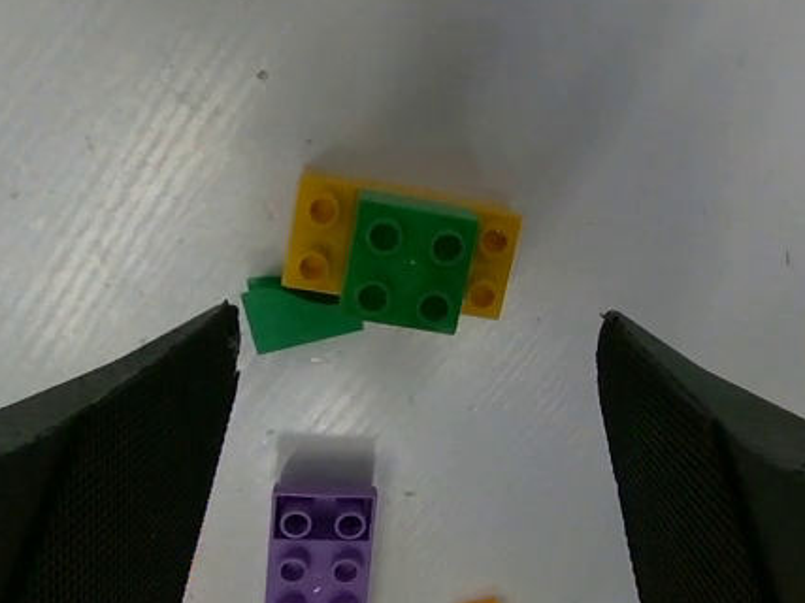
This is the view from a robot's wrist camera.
Is the perpendicular distance from the green lego at (x=411, y=247) to the gripper's pointing axis at most 40 millimetres? (yes/no)
Answer: Yes.
Looking at this photo, which direction (right or left) should the gripper shift to line up with the purple brick at (x=319, y=564)?
Answer: Left.
As seen in the frame, should the purple brick at (x=319, y=564) be carried up or down to reach the green lego at (x=411, y=247)?
Answer: Up.
